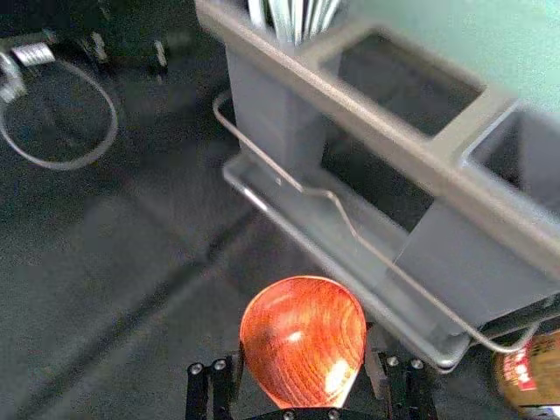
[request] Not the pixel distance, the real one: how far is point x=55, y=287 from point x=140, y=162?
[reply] 12.9 centimetres.
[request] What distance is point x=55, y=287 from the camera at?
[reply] 26.4 centimetres.
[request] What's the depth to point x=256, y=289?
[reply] 26.7 centimetres.
